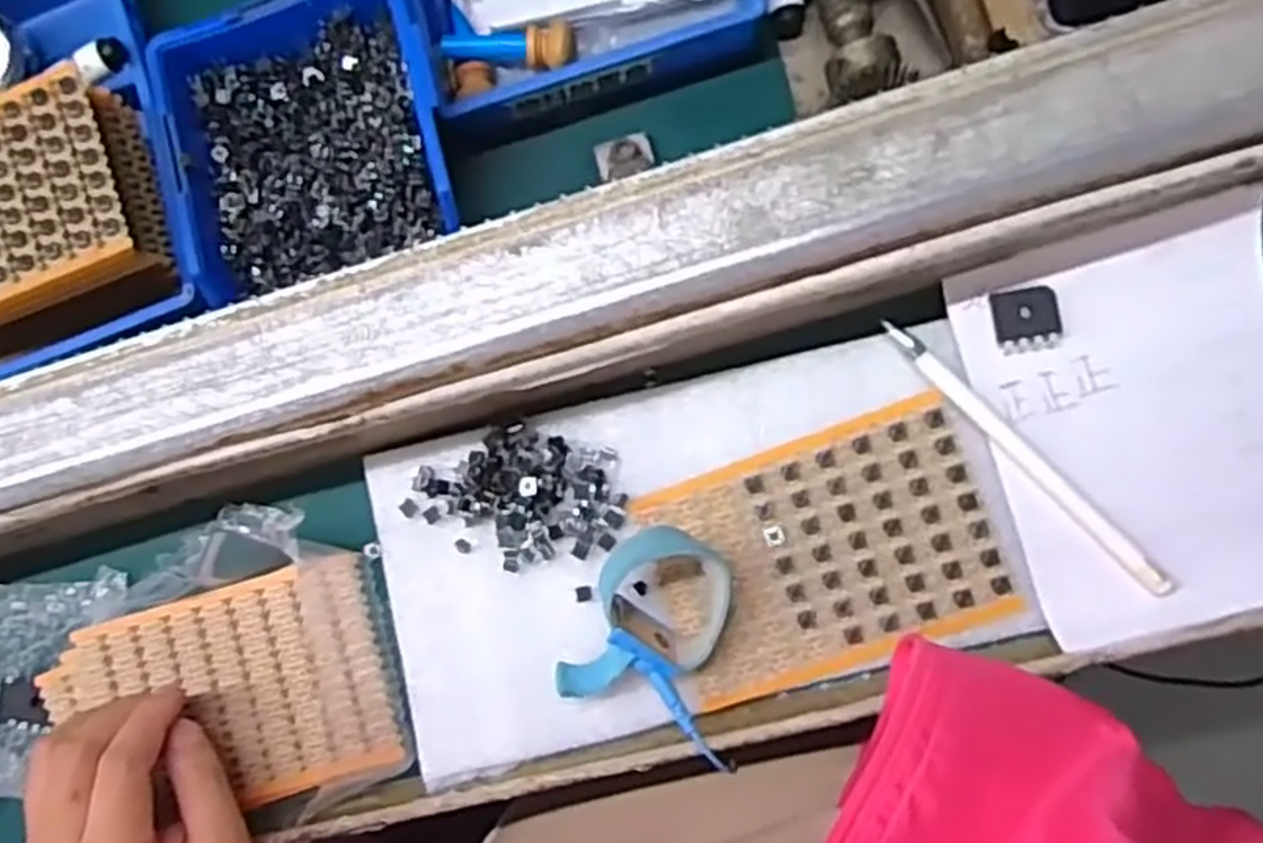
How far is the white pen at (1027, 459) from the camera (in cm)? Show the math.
Opposite edges: (882, 324), (1171, 593)
Real size across the line of sight ≈ 14.4 cm
Apparent size = √((1171 − 882)² + (593 − 324)²) = 395 px
Focal length ≈ 970 px
Depth = focal length × real size ÷ apparent size = 970 × 14.4 ÷ 395 = 35.4 cm
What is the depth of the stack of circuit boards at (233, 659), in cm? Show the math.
Opposite edges: (52, 723), (387, 638)
Real size across the line of sight ≈ 14.5 cm
Apparent size = √((387 − 52)² + (723 − 638)²) = 346 px
Depth = focal length × real size ÷ apparent size = 970 × 14.5 ÷ 346 = 40.7 cm
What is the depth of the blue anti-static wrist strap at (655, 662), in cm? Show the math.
Opposite edges: (712, 547), (713, 767)
Real size across the line of sight ≈ 8.2 cm
Apparent size = √((713 − 712)² + (767 − 547)²) = 220 px
Depth = focal length × real size ÷ apparent size = 970 × 8.2 ÷ 220 = 36.2 cm
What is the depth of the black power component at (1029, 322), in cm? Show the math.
Opposite edges: (991, 324), (1060, 313)
Real size across the line of sight ≈ 2.5 cm
Apparent size = √((1060 − 991)² + (324 − 313)²) = 70 px
Depth = focal length × real size ÷ apparent size = 970 × 2.5 ÷ 70 = 34.6 cm
